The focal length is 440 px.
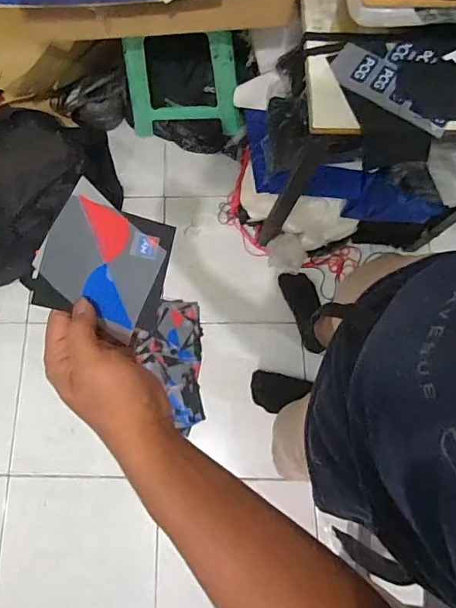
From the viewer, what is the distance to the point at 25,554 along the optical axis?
3.919 ft

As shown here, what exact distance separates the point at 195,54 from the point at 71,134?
0.457 m

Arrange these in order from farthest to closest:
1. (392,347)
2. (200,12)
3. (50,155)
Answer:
(50,155) > (200,12) > (392,347)

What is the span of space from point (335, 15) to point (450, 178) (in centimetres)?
40.7

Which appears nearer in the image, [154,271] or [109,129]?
[154,271]

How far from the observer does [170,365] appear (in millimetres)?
1271

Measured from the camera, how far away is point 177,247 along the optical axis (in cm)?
134.2

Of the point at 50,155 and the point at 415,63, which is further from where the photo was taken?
the point at 50,155

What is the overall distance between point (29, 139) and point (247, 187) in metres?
0.674

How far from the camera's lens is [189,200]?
1.358m

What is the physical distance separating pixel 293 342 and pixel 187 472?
1.020 meters

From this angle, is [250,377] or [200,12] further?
[250,377]

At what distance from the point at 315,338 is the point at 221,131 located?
68.6 cm

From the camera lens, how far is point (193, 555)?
1.017 ft

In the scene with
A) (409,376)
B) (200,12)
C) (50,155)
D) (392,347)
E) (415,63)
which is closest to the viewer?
(409,376)

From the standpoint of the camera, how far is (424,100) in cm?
77.0

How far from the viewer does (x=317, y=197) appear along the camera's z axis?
113.3cm

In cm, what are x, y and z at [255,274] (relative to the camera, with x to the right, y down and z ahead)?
(7.4, -10.6, 136.5)

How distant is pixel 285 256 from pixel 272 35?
0.616 m

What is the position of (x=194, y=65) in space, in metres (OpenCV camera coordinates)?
(-0.104, -0.740, 1.257)

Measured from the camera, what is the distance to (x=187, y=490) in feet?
1.025

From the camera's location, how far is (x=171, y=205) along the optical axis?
1353 mm

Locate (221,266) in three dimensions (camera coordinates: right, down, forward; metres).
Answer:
(-0.026, -0.131, 1.357)
